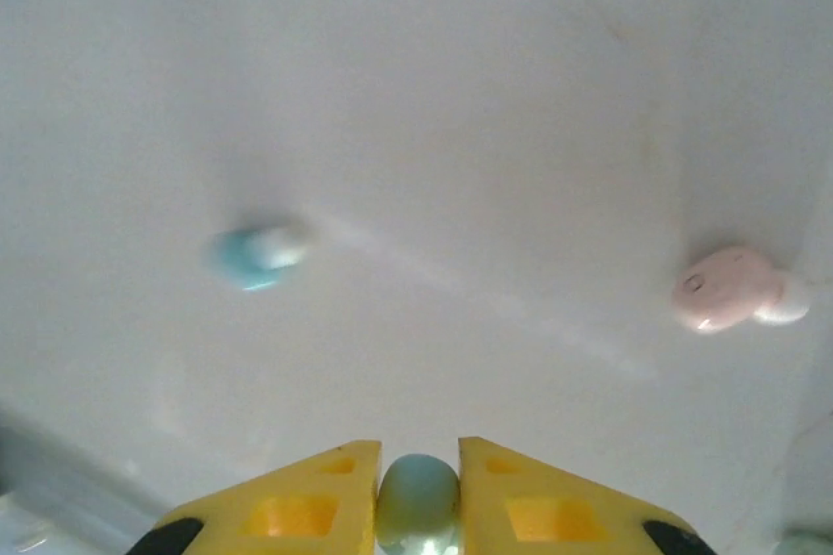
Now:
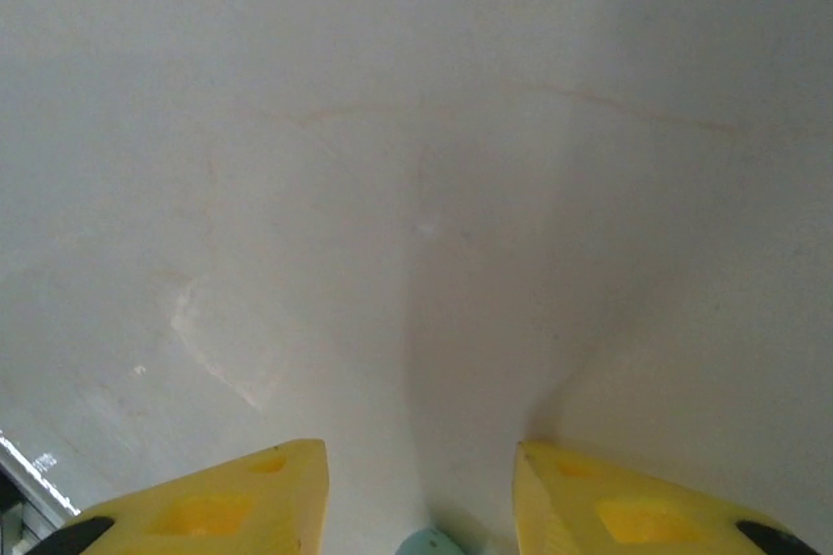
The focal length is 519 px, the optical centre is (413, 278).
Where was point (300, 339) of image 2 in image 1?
[113, 126]
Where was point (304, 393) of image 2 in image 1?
[129, 172]
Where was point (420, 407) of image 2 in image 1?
[191, 135]
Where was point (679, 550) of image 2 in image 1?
on the gripper
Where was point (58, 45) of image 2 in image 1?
out of view
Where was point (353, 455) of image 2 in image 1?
[173, 207]
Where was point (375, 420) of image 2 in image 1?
[173, 165]
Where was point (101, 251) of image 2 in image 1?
out of view
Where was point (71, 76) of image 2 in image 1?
out of view
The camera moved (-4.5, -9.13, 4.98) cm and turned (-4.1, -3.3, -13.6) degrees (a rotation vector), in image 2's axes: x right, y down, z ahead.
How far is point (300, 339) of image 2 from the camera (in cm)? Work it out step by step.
Same point in image 1: (113, 126)
Lens distortion: small
Without the rotation = (113, 126) rotated by (4.1, 3.3, 13.6) degrees = (191, 27)
Shift in y = 27 − 339 = -312 px
Pixels from centre = 27 − 278 = -251 px
Depth = (focal length × move down − pixels from centre × move ahead) / shift = (519 × (-9.13) − (-251) × 4.98) / (-312) = (-4738.47 − (-1249.98)) / (-312) = -3488.49 / (-312) = 11.2 cm
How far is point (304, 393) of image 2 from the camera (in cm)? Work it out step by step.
Same point in image 1: (129, 172)
Lens distortion: small
Without the rotation = (129, 172) rotated by (4.1, 3.3, 13.6) degrees = (197, 76)
Shift in y = 76 − 393 = -317 px
Pixels from centre = 76 − 278 = -202 px
Depth = (focal length × move down − pixels from centre × move ahead) / shift = (519 × (-9.13) − (-202) × 4.98) / (-317) = (-4738.47 − (-1005.96)) / (-317) = -3732.51 / (-317) = 11.8 cm
